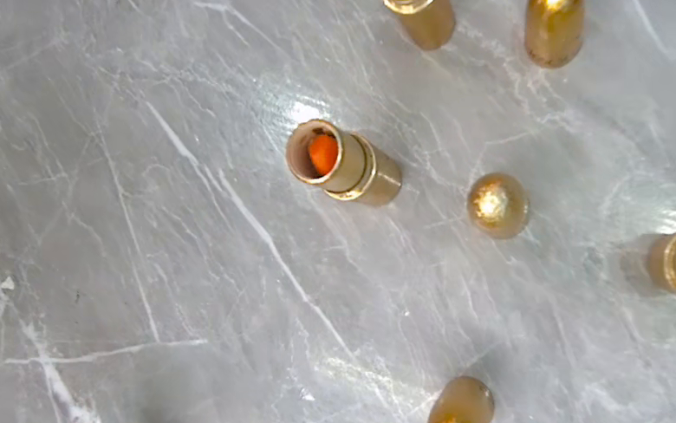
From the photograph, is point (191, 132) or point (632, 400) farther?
point (191, 132)

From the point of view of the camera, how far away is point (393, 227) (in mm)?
210

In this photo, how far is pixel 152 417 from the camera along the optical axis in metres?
0.240

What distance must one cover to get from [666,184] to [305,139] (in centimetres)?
11.7

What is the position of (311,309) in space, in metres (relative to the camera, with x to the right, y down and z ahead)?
(-0.008, 0.034, 0.219)

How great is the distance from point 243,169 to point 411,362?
0.093 m

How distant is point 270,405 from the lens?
0.222 m

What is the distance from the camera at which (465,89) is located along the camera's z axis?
20.4 centimetres

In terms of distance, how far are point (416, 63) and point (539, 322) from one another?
0.096 metres

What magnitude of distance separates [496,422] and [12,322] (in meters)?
0.200

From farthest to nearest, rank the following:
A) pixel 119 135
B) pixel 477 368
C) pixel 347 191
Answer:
pixel 119 135 > pixel 477 368 > pixel 347 191

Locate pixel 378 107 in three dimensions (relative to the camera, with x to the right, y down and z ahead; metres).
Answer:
(0.016, -0.035, 0.215)

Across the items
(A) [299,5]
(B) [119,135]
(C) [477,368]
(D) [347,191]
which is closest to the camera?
(D) [347,191]

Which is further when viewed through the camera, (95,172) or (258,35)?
(95,172)

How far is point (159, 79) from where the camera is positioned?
24.8 cm

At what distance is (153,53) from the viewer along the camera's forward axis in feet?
0.820

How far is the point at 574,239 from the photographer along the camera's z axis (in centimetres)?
18.7

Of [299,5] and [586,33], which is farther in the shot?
[299,5]

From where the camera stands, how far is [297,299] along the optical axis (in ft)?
0.726

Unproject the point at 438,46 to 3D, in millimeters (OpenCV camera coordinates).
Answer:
(37, -55, 207)

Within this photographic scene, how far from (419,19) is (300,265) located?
0.093m

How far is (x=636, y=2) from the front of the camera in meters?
0.185
